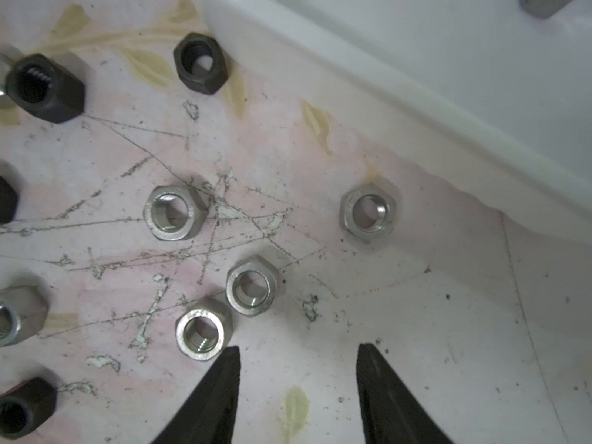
**Question:** If you slide a card upward over the picture from the bottom, which of the silver nut at <168, 227> or the matte black hexagonal nut at <202, 80> disappears sooner?
**Answer:** the silver nut

**Question:** Scanning the camera image from right to left, does the matte black hexagonal nut at <202, 80> show up later than the gripper?
**Answer:** yes

